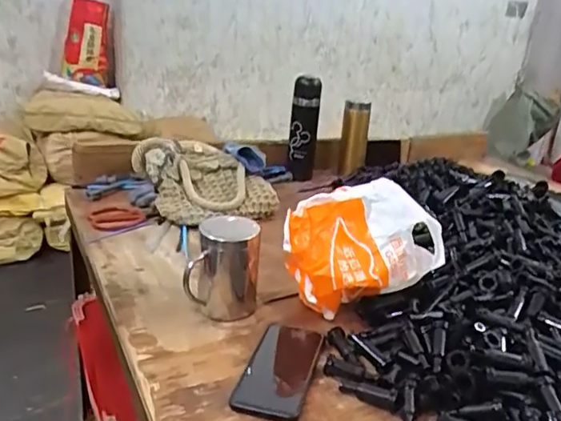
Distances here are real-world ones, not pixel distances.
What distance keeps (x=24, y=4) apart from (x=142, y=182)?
1.349 metres

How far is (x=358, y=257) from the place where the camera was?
0.711 m

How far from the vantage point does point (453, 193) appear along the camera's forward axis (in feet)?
3.461

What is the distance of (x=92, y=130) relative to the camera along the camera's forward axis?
2.181 meters

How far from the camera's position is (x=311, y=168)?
1.286 metres

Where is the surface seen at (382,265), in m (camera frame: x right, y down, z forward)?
(0.128, 0.069, 0.694)

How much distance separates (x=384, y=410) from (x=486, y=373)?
0.115 m

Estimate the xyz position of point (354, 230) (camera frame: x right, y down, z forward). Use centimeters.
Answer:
(9.6, 2.6, 71.9)

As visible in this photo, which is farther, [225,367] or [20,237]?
[20,237]

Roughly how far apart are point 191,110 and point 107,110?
1.635 feet

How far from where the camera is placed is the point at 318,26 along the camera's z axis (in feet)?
8.804

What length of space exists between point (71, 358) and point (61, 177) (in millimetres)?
865

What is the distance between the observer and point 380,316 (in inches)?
28.87

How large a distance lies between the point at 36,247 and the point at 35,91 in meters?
0.786

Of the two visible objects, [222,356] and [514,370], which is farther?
[222,356]

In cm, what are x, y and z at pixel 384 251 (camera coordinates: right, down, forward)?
(13.3, 5.3, 70.6)

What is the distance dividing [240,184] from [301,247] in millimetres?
434

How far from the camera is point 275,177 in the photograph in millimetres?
1263

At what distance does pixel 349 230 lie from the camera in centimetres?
71.9

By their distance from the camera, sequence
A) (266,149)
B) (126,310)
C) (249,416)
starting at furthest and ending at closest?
(266,149)
(126,310)
(249,416)

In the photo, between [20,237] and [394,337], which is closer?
[394,337]

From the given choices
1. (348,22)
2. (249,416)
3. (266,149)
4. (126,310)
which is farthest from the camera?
(348,22)

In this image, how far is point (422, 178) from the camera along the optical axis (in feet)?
3.680
